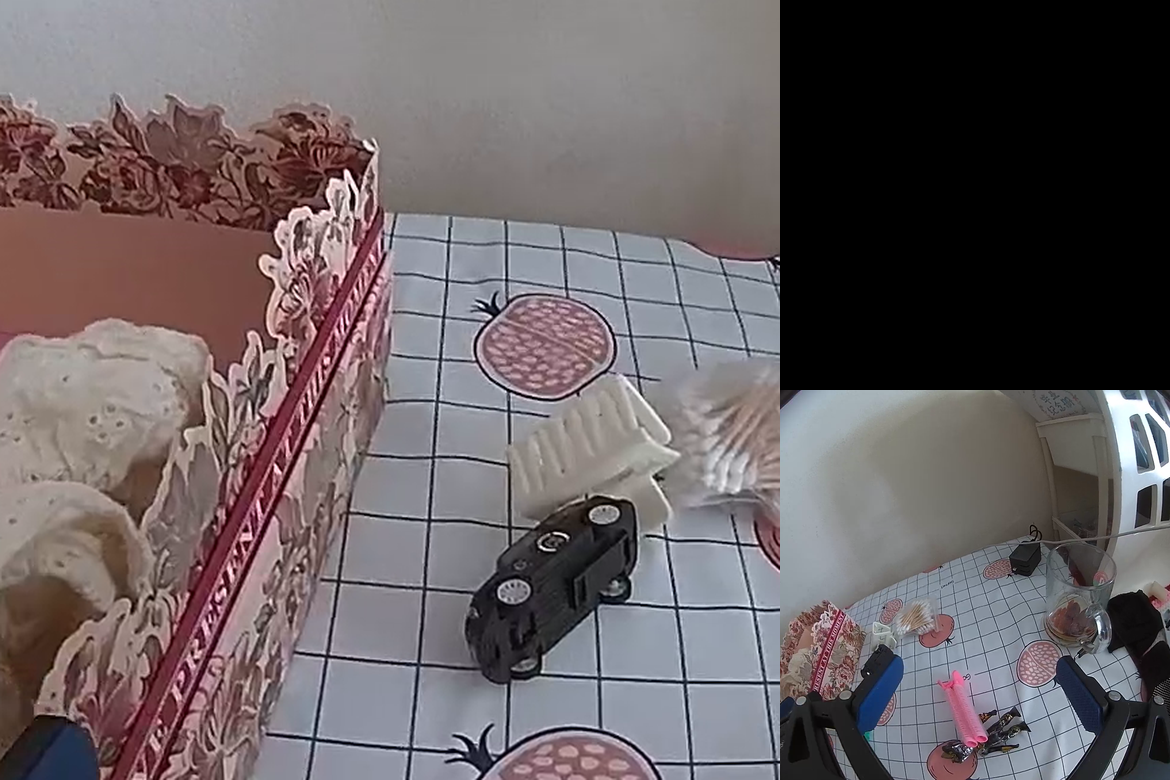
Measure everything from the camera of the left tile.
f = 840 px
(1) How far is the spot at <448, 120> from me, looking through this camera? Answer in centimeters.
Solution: 43.6 cm
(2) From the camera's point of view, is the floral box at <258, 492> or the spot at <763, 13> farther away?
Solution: the spot at <763, 13>
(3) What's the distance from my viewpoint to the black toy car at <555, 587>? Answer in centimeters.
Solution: 23.4 cm
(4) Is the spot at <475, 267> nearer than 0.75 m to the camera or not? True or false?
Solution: true
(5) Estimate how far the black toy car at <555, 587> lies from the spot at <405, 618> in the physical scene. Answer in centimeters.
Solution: 4.9 cm
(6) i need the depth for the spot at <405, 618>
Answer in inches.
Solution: 9.9 in
